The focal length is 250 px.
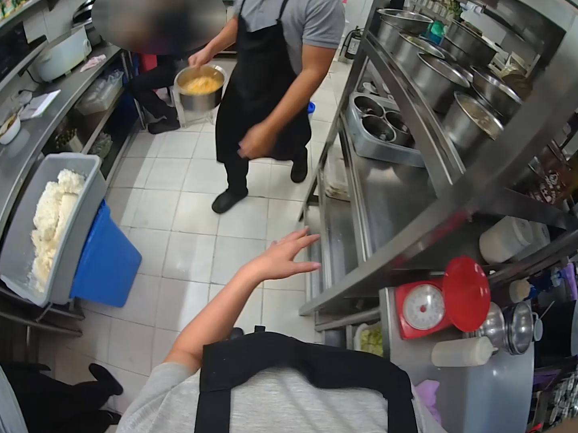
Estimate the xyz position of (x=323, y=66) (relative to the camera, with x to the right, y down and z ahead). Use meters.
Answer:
(0.112, -0.476, 0.672)

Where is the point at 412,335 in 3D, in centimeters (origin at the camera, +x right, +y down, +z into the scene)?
(29.3, 27.6, 48.0)

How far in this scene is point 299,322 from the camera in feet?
4.16

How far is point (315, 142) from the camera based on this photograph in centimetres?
182.2

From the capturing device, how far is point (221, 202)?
4.794ft

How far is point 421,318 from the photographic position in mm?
479

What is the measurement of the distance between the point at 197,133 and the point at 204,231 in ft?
2.83

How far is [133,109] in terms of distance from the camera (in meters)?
1.48

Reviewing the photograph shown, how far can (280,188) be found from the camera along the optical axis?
5.323 feet

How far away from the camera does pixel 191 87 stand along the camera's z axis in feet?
2.64

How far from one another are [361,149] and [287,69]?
0.41m

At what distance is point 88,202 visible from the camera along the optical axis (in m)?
0.69

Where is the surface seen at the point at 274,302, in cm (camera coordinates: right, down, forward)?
(-7.7, 47.5, 130.4)

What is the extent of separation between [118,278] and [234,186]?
850mm

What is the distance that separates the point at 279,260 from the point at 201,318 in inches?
6.23

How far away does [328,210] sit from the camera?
3.292ft

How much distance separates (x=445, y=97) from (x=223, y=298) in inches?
21.56
